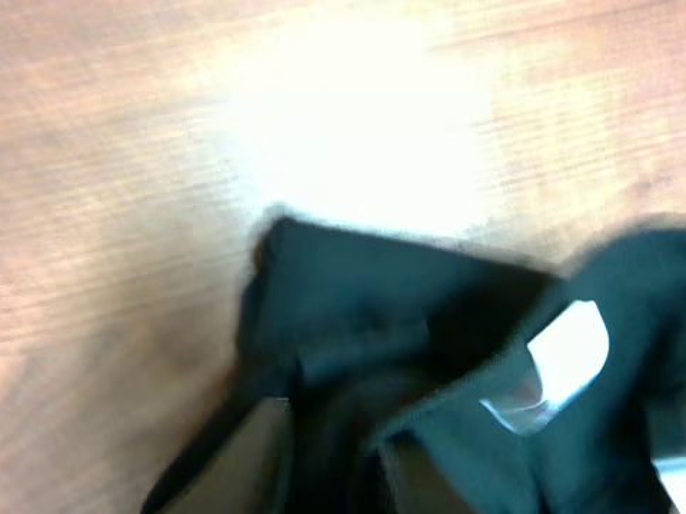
Tell me the distance from the viewpoint to the black garment at (x=402, y=309). (in cm)
Answer:
I'd estimate 19.6 cm.
Tell me if the spot at (x=653, y=77) is nearer to the camera than 10 cm.
Answer:
no
Is the spot at (x=545, y=80) nearer the camera than the white tag at (x=570, y=347) is?
Answer:
no
Range to the spot at (x=83, y=443) in cm?
Answer:
Depth: 18.5 cm.
In this picture, how far from the camera is the spot at (x=80, y=209) in cm?
Answer:
Estimated at 18.9 cm.
50 cm — is the spot at (x=39, y=196) closer than that to the camera?
Answer:
yes
The spot at (x=360, y=93) and the spot at (x=579, y=411): which one is nearer to the camera?
Answer:
Looks like the spot at (x=579, y=411).
